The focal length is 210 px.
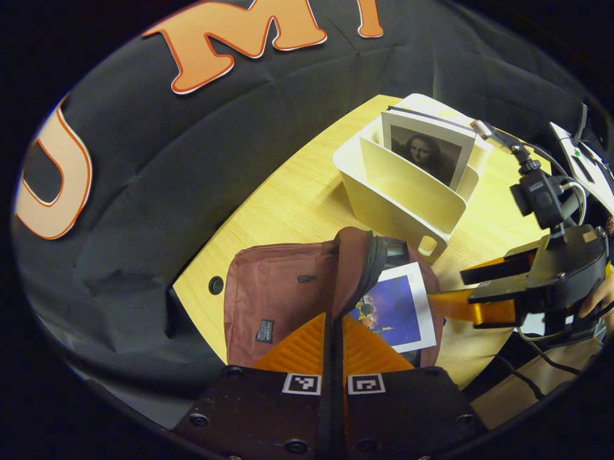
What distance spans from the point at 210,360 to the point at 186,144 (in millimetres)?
599

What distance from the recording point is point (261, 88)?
30.1 cm

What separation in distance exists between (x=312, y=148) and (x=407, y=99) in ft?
1.095

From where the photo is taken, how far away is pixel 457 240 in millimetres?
359

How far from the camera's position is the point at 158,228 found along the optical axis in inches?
14.19

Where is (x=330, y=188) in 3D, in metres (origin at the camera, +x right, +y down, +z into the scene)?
(0.058, -0.120, 0.513)

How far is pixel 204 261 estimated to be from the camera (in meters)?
0.516

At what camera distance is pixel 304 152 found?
1.997ft

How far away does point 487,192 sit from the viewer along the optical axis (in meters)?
0.370

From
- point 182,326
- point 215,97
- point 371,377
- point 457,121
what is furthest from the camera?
point 182,326

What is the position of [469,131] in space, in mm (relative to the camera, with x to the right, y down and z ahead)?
(228, -165, 201)

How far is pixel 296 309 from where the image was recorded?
0.339m

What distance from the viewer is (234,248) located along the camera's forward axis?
1.656ft

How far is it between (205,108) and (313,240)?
1.214 feet

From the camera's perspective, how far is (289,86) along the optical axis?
0.349m

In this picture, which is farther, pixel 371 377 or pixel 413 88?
pixel 413 88

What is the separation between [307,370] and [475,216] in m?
0.489

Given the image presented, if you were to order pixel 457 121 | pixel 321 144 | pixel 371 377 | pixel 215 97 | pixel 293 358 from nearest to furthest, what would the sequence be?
pixel 371 377
pixel 293 358
pixel 215 97
pixel 457 121
pixel 321 144

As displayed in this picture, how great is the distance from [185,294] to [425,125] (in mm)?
687

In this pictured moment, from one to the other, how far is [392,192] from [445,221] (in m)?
0.133

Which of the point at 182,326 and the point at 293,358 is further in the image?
the point at 182,326

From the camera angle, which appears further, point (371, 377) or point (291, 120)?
point (291, 120)

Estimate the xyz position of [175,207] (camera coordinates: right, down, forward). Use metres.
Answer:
(-0.271, -0.053, 0.369)
